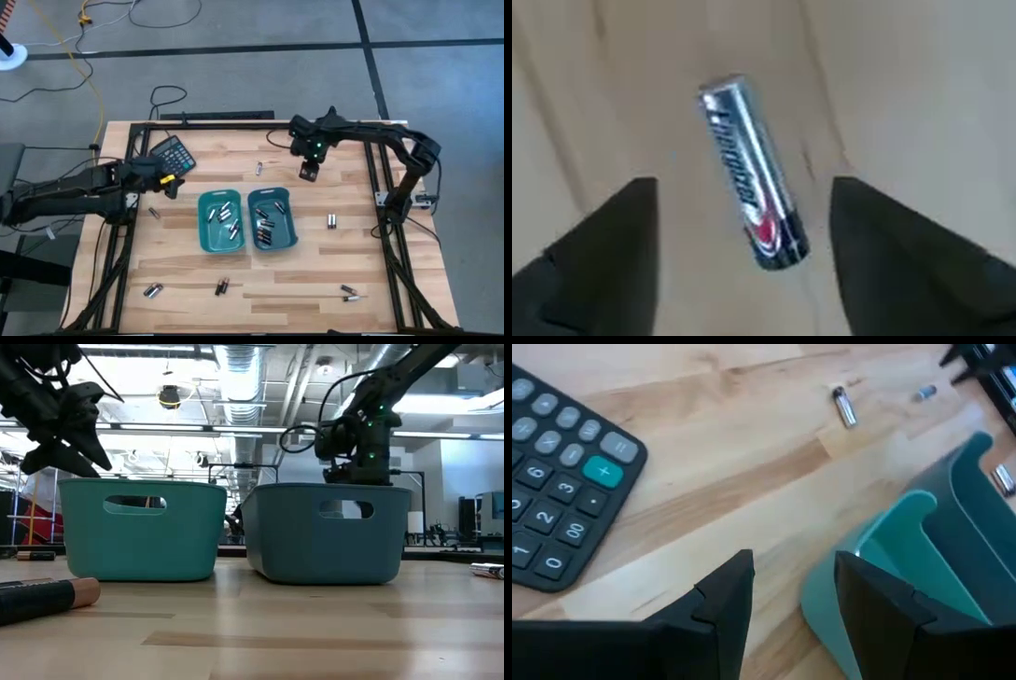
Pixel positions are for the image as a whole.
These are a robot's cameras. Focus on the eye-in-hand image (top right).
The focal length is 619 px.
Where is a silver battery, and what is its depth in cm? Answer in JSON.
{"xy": [749, 174], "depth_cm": 15.5}
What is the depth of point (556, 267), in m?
0.073
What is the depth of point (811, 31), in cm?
15.1
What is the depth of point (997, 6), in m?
0.146
